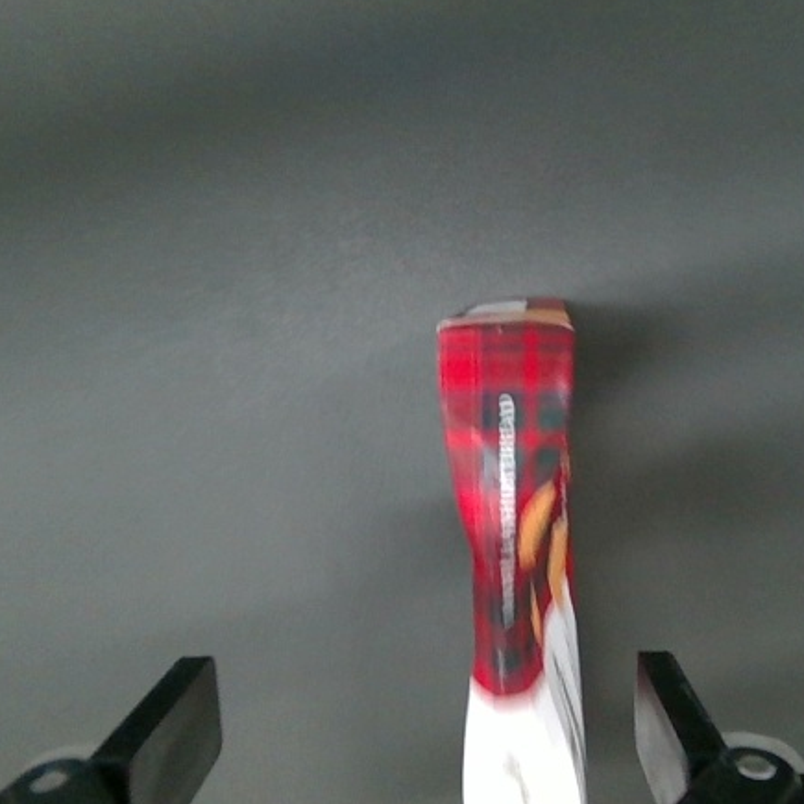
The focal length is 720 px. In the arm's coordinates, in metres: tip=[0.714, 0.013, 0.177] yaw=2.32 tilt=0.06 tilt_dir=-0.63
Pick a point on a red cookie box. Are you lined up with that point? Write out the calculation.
Red cookie box: pixel (518, 529)
Where the gripper would land: (467, 479)
Offset right in the picture ≈ 0.022 m
Offset up in the picture ≈ 0.011 m (measured parallel to the ground, though from here the point appears below the landing spot)
Picture right, in the arm's axes = (cos(yaw), sin(yaw)) = (cos(2.32), sin(2.32)) = (-0.681, 0.732)
Picture up, in the arm's axes = (-sin(yaw), cos(yaw)) = (-0.732, -0.681)
Move = offset right * picture right + offset up * picture up = 0.022 * (-0.681, 0.732) + 0.011 * (-0.732, -0.681) = (-0.023, 0.009) m
Target = tip + move = (0.714, 0.013) + (-0.023, 0.009) = (0.691, 0.022) m
Distance to move = sqrt((-0.023)^2 + 0.009^2) = 0.025 m
Lined up (within 0.02 m)? 0.025 >= 0.02, so no
